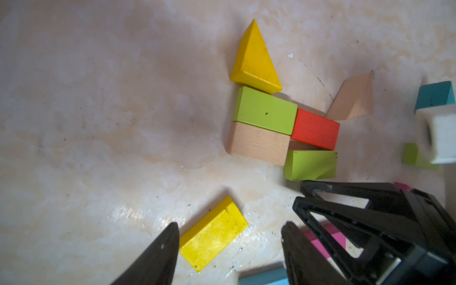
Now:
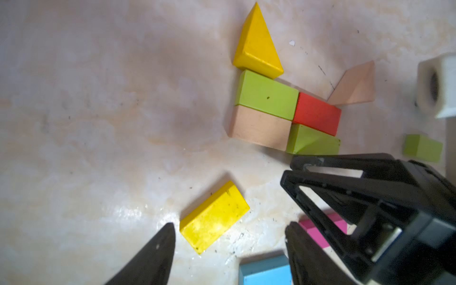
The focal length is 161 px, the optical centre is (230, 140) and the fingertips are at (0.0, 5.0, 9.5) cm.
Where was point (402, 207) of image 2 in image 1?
[401, 240]
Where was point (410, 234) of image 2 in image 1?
[408, 264]
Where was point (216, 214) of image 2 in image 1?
[214, 231]
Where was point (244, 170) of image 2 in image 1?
[243, 185]
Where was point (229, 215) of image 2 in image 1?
[228, 232]
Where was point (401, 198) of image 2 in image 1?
[400, 232]
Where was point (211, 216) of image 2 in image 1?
[210, 234]
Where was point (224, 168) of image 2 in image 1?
[223, 183]
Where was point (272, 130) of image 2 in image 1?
[270, 145]
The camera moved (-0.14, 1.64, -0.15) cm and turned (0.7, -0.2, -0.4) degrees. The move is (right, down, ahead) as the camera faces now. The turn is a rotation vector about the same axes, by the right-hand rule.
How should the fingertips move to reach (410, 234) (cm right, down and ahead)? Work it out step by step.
In image 1: (408, 264)
Lens distortion: small
With the camera's turn undone = (408, 264) rotated by (-0.7, 0.2, 0.4) degrees = (410, 269)
Parallax in y = 269 - 234 = 35 px
Pixels from centre = 269 - 140 = 129 px
Depth = (focal length * move down - pixels from centre * move ahead) / parallax = (161 * 1.64 - 129 * (-0.15)) / 35 = (264.04 - (-19.35)) / 35 = 283.39 / 35 = 8.1 cm
Right of the camera ≈ 9.1 cm
Down from the camera ≈ 4.4 cm
From the fingertips = (right, down, depth) - fingertips = (9.1, 4.4, 8.1) - (0.0, 5.0, 9.5) = (9.1, -0.6, -1.4) cm
Between the fingers? no
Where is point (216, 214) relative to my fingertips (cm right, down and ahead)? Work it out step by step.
In image 1: (214, 231)
Lens distortion: small
With the camera's turn undone = (214, 231) rotated by (-0.7, 0.2, 0.4) degrees = (214, 233)
Parallax in y = 233 - 214 = 19 px
Pixels from centre = 233 - 140 = 93 px
Depth = (focal length * move down - pixels from centre * move ahead) / parallax = (161 * 1.64 - 93 * (-0.15)) / 19 = (264.04 - (-13.95)) / 19 = 277.99 / 19 = 14.6 cm
Right of the camera ≈ -1.3 cm
Down from the camera ≈ 6.3 cm
From the fingertips = (right, down, depth) - fingertips = (-1.3, 6.3, 14.6) - (0.0, 5.0, 9.5) = (-1.3, 1.3, 5.1) cm
Between the fingers? no
